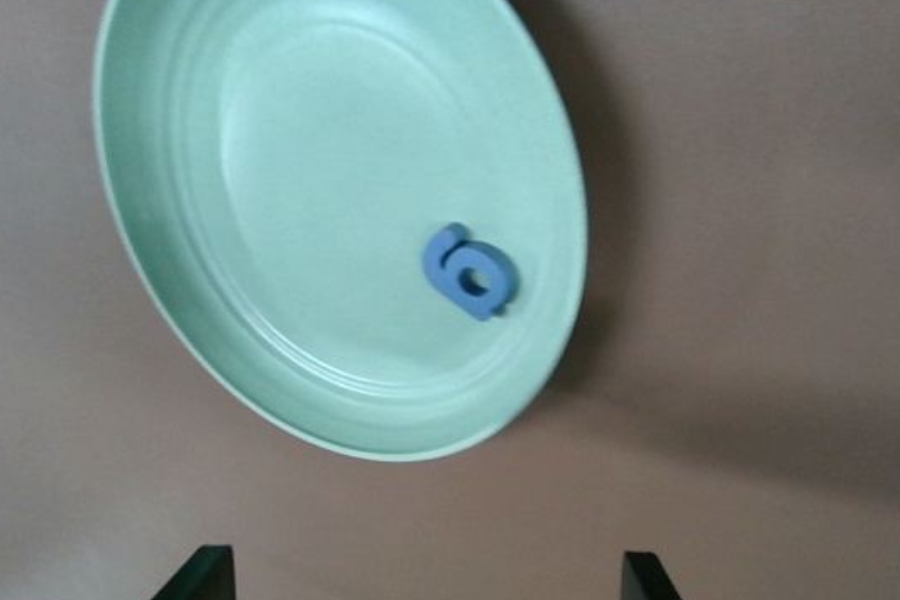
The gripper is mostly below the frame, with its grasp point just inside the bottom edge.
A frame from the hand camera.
<question>Should the TCP slide left or right to align with the green plate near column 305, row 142?</question>
<answer>From what I can see, left.</answer>
<question>How far forward must the end effector still travel before its fingertips draw level with the green plate?</question>
<answer>The green plate: 0.088 meters.</answer>
